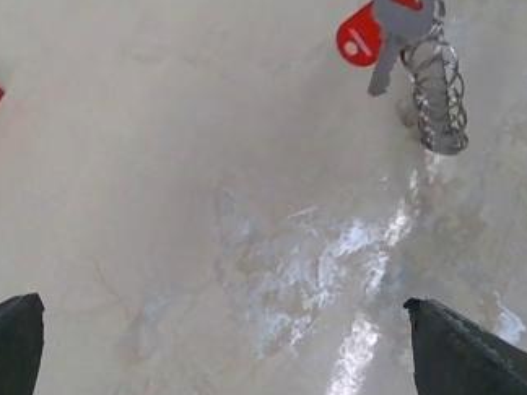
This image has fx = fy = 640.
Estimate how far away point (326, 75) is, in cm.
44.2
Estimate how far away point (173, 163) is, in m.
0.442
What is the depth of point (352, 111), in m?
0.426
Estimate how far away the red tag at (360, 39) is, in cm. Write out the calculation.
Actual size ≈ 2.2 cm
Opposite edges: (351, 17), (370, 63)
Size in the image = √((370 - 351)² + (63 - 17)²) = 50 px
Distance = focal length · actual size / size in the image = 640 · 2.2 / 50 = 28.2 cm
